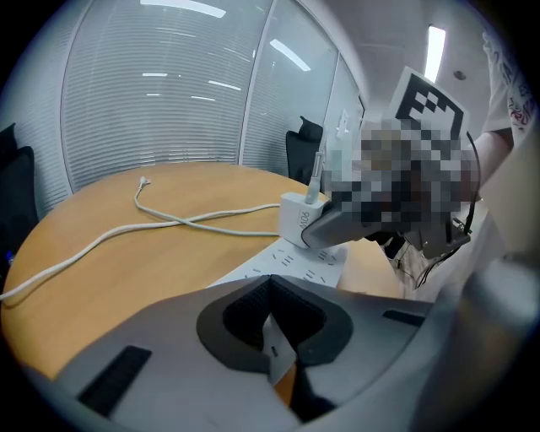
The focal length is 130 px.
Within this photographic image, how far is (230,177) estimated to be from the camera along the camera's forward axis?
466mm

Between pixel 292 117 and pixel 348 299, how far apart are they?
128.7 cm

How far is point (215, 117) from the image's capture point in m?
0.61

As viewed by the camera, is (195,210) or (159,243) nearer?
(159,243)

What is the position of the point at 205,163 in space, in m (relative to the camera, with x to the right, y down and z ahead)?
(-0.354, -0.283, 0.640)

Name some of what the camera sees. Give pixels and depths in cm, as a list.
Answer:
- charger (295, 217): 14.7 cm

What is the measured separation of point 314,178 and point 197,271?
0.17m

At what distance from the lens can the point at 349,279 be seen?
155mm

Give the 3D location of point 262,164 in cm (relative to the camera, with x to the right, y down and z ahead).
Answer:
(-5.2, -41.9, 102.7)

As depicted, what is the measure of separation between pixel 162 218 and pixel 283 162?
116.5cm

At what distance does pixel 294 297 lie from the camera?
73mm

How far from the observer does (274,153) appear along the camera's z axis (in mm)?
1053

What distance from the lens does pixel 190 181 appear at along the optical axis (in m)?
0.36

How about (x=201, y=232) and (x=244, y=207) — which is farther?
(x=244, y=207)

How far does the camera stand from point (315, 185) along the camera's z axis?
12.7 cm

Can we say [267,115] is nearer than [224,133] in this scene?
No

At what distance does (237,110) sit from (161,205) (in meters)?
0.78

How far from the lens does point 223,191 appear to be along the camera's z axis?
333 mm
